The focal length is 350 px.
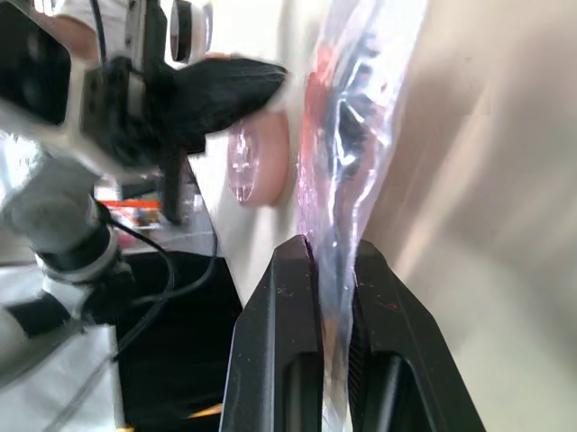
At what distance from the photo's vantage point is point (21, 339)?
297mm

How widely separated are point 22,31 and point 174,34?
0.221 meters

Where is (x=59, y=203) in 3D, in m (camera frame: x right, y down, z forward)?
(-0.187, -0.007, 0.286)

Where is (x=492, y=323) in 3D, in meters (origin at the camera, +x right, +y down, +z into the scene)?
(0.051, 0.028, 0.087)

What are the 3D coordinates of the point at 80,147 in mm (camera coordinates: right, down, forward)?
(-103, -32, 174)

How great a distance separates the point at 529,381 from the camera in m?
0.080

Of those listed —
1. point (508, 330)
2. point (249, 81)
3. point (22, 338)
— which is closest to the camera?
point (508, 330)

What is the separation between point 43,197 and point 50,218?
0.020 m

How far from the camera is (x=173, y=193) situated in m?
0.189

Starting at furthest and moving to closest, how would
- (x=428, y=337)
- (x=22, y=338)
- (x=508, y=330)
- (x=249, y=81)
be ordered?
(x=22, y=338), (x=249, y=81), (x=508, y=330), (x=428, y=337)

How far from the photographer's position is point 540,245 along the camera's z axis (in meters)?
0.077

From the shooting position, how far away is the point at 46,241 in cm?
29.9

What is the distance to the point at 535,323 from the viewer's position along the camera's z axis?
7.8cm

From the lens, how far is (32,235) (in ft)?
0.951

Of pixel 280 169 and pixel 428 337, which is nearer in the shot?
pixel 428 337

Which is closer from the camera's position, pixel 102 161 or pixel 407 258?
pixel 407 258

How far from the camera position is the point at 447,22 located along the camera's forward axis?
0.097 metres

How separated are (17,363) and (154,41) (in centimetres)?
29.5

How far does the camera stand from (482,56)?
8.8cm

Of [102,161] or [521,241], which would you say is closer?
[521,241]

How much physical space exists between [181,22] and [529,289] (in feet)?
1.171
